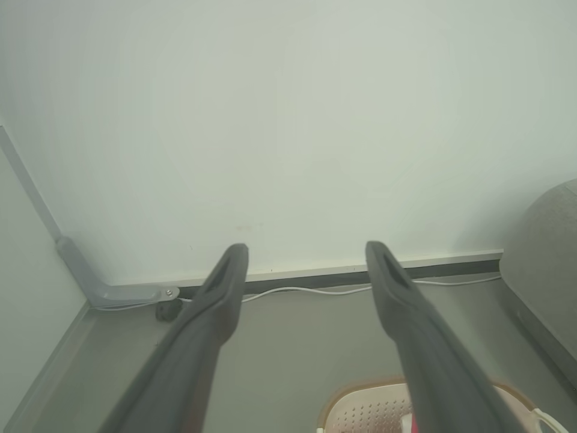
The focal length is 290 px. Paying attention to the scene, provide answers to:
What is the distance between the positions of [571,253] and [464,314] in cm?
29.5

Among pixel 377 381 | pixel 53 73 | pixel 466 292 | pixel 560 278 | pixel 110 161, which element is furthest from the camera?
pixel 466 292

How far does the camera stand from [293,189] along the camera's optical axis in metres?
0.638

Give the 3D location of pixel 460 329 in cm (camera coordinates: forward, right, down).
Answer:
(62.2, 39.1, 25.7)

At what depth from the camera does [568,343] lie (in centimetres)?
42.6

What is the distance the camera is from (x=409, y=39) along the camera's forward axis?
48.8 cm

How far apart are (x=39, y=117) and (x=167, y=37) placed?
281mm

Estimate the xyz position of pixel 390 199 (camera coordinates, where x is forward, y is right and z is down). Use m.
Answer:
(0.655, 0.236, -0.038)

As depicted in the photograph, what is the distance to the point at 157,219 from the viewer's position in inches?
26.50

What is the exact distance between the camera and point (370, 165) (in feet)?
2.001

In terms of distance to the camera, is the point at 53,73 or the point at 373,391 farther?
the point at 53,73

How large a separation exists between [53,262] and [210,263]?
31.7 centimetres

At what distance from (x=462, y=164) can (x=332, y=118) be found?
0.307m

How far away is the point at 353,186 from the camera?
0.636 m

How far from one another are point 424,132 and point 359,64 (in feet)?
0.617

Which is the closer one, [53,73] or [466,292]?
[53,73]

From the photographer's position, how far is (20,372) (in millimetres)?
521

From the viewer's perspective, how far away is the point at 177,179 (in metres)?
0.622

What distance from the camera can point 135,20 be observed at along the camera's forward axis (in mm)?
478

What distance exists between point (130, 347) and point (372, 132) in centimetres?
71.5

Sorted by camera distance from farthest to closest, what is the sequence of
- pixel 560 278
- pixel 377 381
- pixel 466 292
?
1. pixel 466 292
2. pixel 560 278
3. pixel 377 381

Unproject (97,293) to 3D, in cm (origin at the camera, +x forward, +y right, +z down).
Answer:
(70.4, -44.4, 18.0)

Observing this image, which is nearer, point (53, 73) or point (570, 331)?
point (570, 331)
